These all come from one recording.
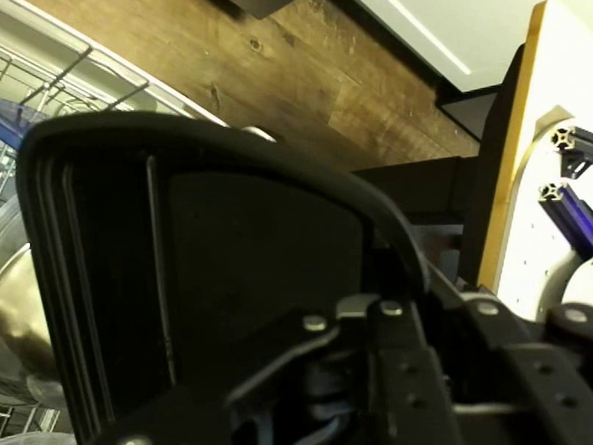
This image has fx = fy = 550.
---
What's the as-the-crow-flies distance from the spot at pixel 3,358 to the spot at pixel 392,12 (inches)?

Approx. 52.0 inches

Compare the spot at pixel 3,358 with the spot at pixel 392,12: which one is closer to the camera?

The spot at pixel 3,358

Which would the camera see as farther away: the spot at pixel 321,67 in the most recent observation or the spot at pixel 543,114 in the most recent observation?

The spot at pixel 321,67 in the most recent observation

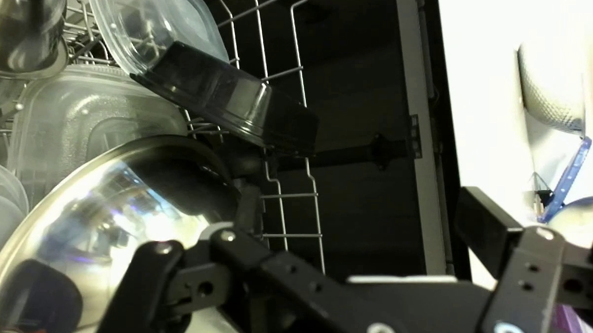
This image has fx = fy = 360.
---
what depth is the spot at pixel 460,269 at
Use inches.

Approx. 12.7 inches

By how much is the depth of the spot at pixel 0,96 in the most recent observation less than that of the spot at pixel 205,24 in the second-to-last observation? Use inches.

38.7 inches

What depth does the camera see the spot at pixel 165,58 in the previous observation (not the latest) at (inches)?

Approx. 46.5 inches

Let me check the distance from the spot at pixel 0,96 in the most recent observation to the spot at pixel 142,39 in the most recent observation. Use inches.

Approx. 5.0 inches

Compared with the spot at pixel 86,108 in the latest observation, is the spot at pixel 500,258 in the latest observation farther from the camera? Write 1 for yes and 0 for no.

0

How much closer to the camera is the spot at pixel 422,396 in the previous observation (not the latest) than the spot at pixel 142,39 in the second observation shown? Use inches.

10.1 inches

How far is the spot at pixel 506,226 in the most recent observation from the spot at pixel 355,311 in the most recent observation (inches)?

Approx. 3.2 inches

